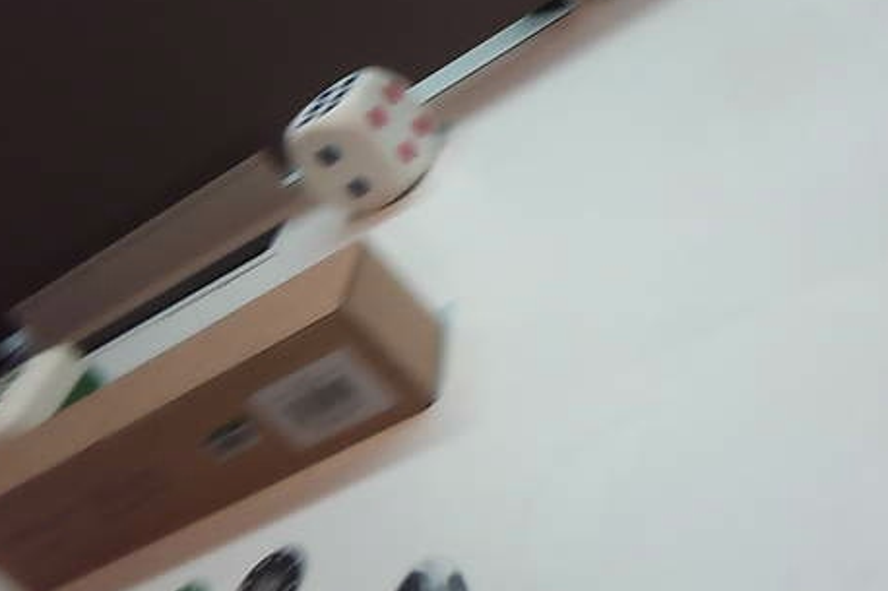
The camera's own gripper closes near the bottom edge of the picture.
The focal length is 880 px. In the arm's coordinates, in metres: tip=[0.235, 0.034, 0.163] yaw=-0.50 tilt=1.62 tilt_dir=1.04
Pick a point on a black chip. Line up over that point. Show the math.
Black chip: pixel (268, 588)
Going straight down, the gripper lands: below the image
Error right in the image ≈ -0.214 m
Error up in the image ≈ 0.192 m
Image right, in the arm's axes = (cos(yaw), sin(yaw)) = (cos(-0.50), sin(-0.50)) = (0.878, -0.479)
Image up, in the arm's axes = (-sin(yaw), cos(yaw)) = (0.479, 0.878)
Move = error right × image right + error up × image up = -0.214 × (0.878, -0.479) + 0.192 × (0.479, 0.878) = (-0.096, 0.271) m
Target = tip + move = (0.235, 0.034) + (-0.096, 0.271) = (0.139, 0.305) m
Distance to move = √((-0.096)² + 0.271²) = 0.288 m
Lined up before the move (within 0.02 m)? 0.288 ≥ 0.02, so no
